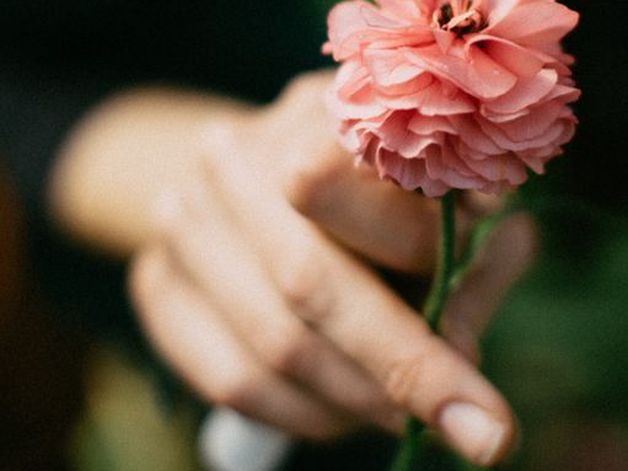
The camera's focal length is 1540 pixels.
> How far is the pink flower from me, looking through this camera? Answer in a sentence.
The pink flower lies at roughly 325 mm from the camera.
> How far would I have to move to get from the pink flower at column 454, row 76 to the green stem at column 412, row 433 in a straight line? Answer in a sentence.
The green stem at column 412, row 433 lies at a distance from the pink flower at column 454, row 76 of about 118 mm.
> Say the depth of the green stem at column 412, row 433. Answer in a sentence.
The z-distance from the camera to the green stem at column 412, row 433 is 401 mm.
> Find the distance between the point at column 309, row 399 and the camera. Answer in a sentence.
Seen from the camera, the point at column 309, row 399 lies at a depth of 442 mm.
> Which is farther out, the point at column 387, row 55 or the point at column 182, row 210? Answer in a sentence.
Comparing how far the point at column 387, row 55 and the point at column 182, row 210 are from the camera, the farther is the point at column 182, row 210.
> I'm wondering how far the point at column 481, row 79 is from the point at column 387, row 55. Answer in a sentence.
The distance separating the point at column 387, row 55 and the point at column 481, row 79 is roughly 21 mm.
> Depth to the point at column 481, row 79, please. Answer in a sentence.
The point at column 481, row 79 appears at a camera distance of 328 mm.
